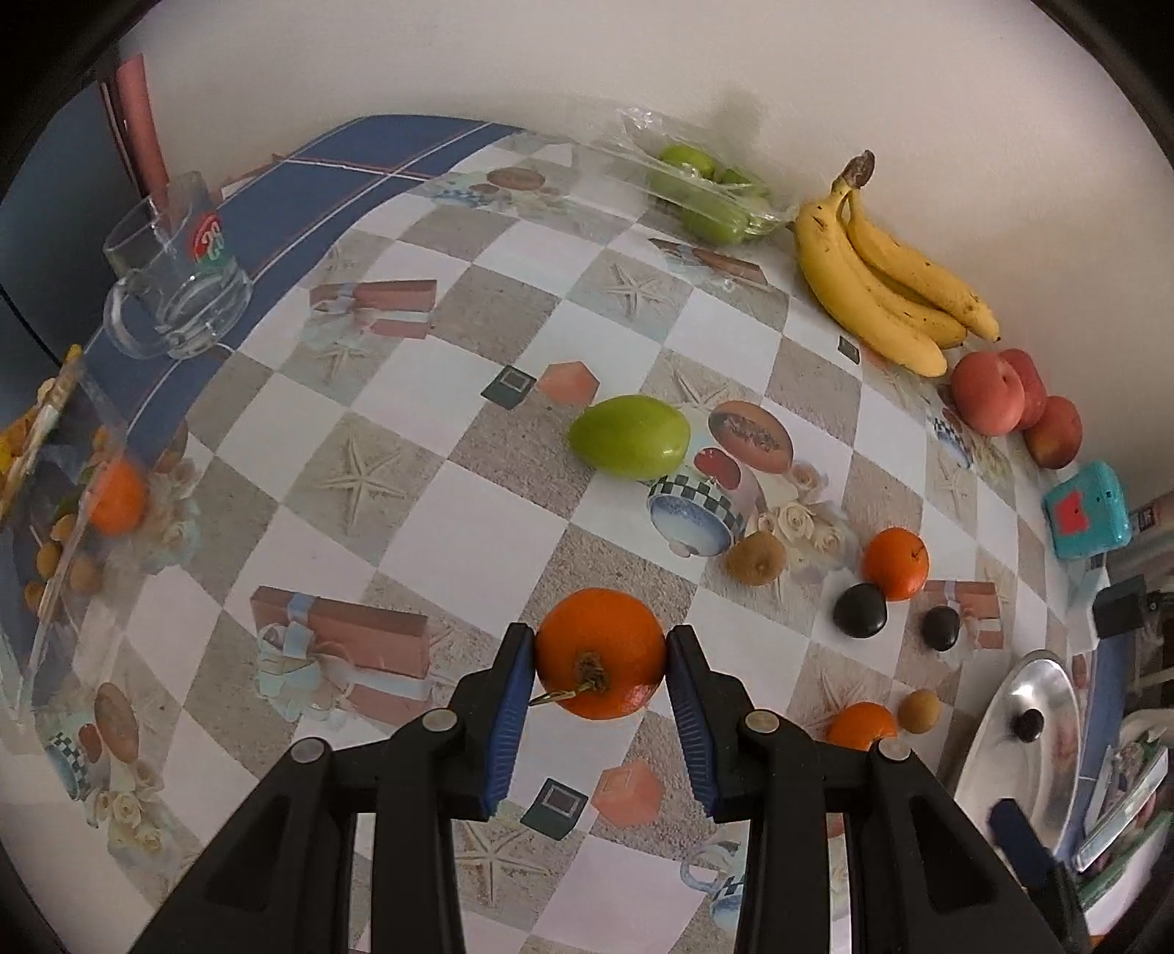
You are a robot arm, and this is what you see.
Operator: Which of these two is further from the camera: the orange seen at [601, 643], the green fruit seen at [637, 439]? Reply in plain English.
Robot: Of the orange seen at [601, 643] and the green fruit seen at [637, 439], the one farther from the camera is the green fruit.
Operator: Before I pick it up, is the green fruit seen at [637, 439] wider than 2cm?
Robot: Yes.
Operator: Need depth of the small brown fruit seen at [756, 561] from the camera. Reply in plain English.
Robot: The small brown fruit seen at [756, 561] sits 19.4cm from the camera.
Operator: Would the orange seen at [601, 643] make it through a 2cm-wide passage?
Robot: No.
